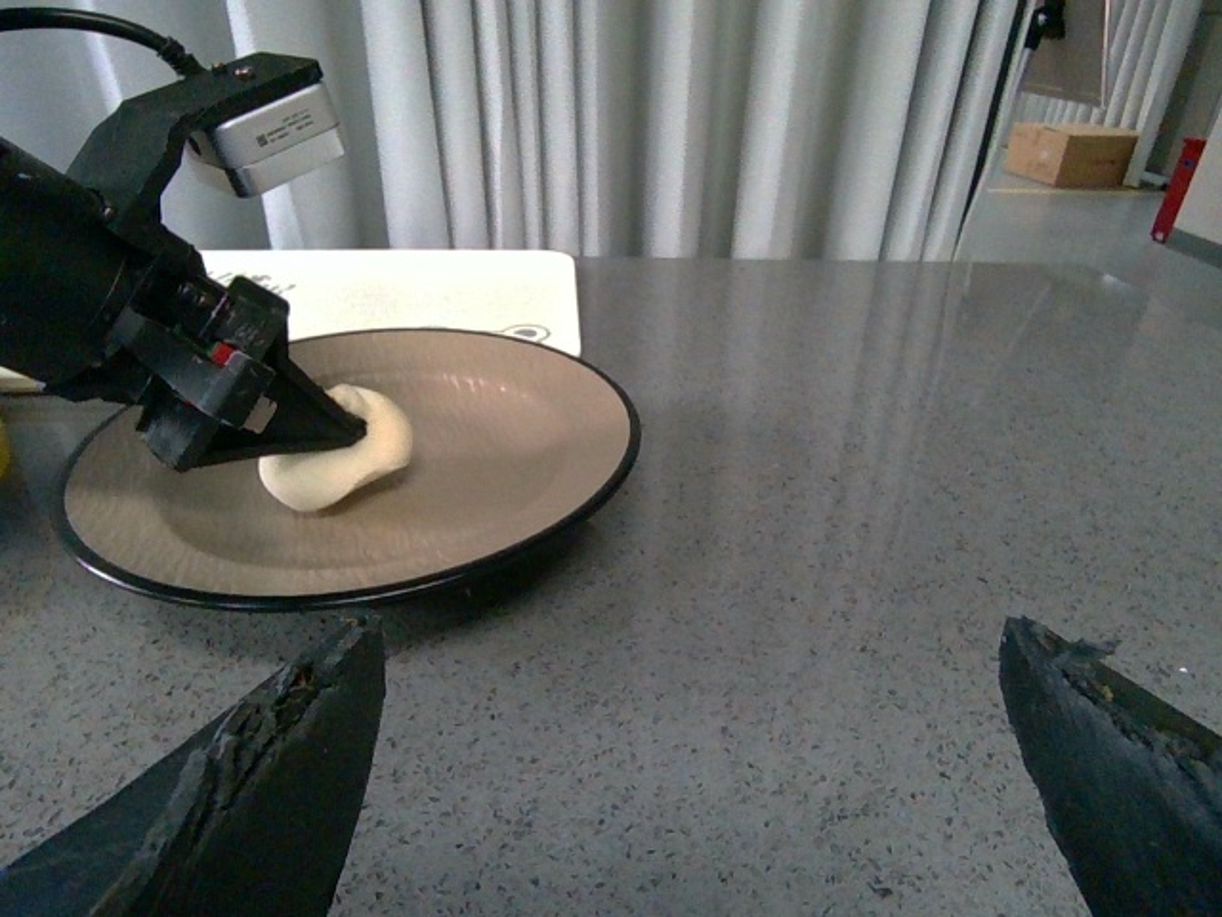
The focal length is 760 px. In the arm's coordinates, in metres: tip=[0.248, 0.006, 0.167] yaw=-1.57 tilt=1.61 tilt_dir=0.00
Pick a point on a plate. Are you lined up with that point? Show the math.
Plate: pixel (506, 447)
Spot straight below the gripper: below the image
Offset right in the image ≈ -0.057 m
Offset up in the image ≈ 0.233 m
Image right, in the arm's axes = (cos(yaw), sin(yaw)) = (cos(-1.57), sin(-1.57)) = (0.001, -1.000)
Image up, in the arm's axes = (-sin(yaw), cos(yaw)) = (1.000, 0.001)
Move = offset right × image right + offset up × image up = -0.057 × (0.001, -1.000) + 0.233 × (1.000, 0.001) = (0.233, 0.057) m
Target = tip + move = (0.248, 0.006) + (0.233, 0.057) = (0.481, 0.063) m
Length of the move = √(0.233² + 0.057²) = 0.240 m
Lined up (within 0.02 m)? 0.240 ≥ 0.02, so no
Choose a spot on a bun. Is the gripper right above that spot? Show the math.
Bun: pixel (361, 455)
Spot straight below the gripper: below the image
Offset right in the image ≈ -0.112 m
Offset up in the image ≈ 0.201 m
Image right, in the arm's axes = (cos(yaw), sin(yaw)) = (cos(-1.57), sin(-1.57)) = (0.001, -1.000)
Image up, in the arm's axes = (-sin(yaw), cos(yaw)) = (1.000, 0.001)
Move = offset right × image right + offset up × image up = -0.112 × (0.001, -1.000) + 0.201 × (1.000, 0.001) = (0.201, 0.112) m
Target = tip + move = (0.248, 0.006) + (0.201, 0.112) = (0.449, 0.118) m
Length of the move = √(0.201² + 0.112²) = 0.230 m
Lined up (within 0.02 m)? 0.230 ≥ 0.02, so no
